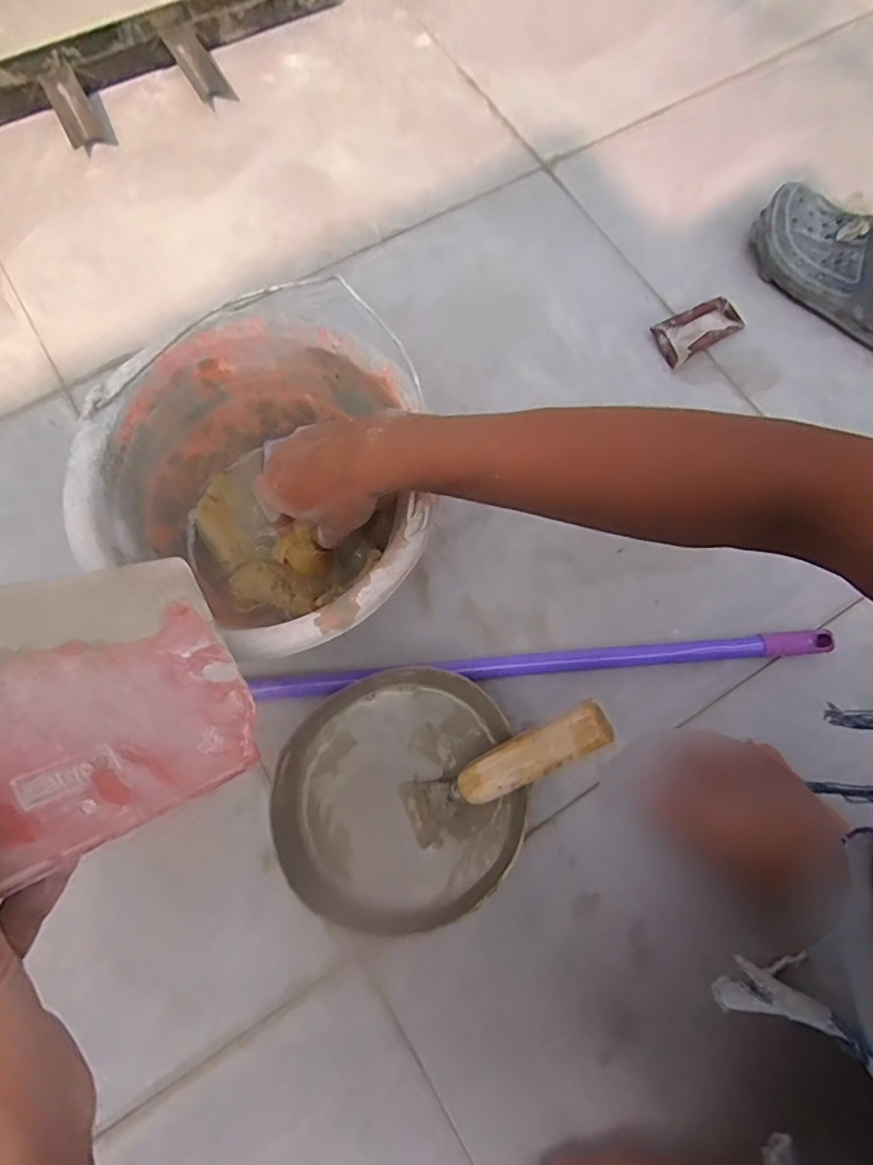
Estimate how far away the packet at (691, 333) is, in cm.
63.5
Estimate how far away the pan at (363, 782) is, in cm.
46.9
